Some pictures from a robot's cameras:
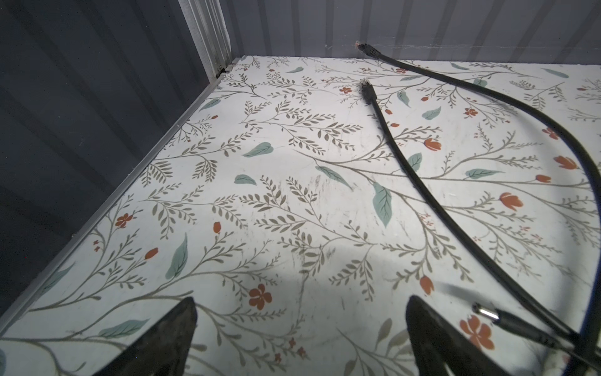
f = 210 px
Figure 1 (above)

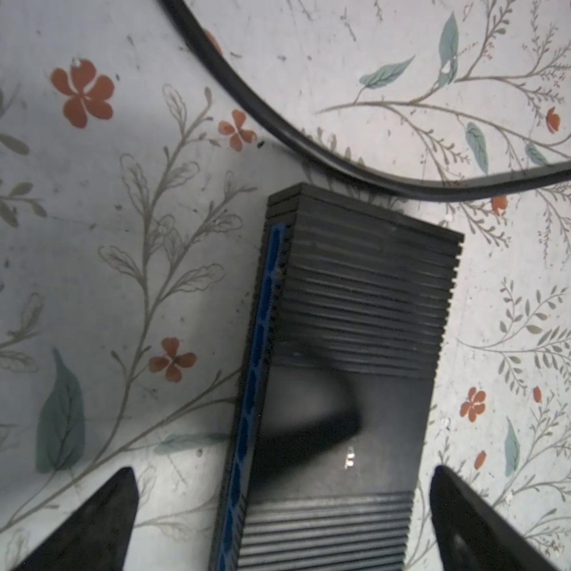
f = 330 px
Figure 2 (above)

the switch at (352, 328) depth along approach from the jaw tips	29 millimetres
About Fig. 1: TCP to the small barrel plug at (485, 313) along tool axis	9 millimetres
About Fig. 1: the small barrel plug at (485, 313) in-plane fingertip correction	99 millimetres right, 17 millimetres down
